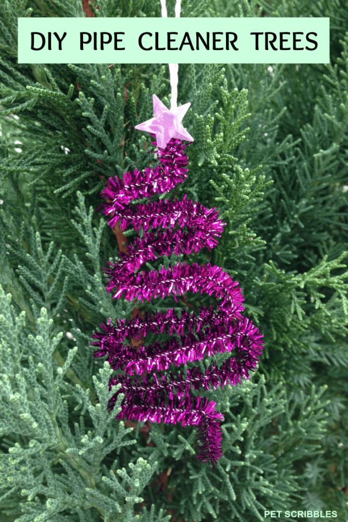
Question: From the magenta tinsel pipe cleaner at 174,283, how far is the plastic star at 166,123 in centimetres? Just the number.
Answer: 5.1

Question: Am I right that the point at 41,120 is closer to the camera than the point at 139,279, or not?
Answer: no

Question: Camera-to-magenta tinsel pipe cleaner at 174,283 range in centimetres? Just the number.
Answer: 15.9

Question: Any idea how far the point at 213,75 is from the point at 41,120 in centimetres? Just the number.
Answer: 6.7

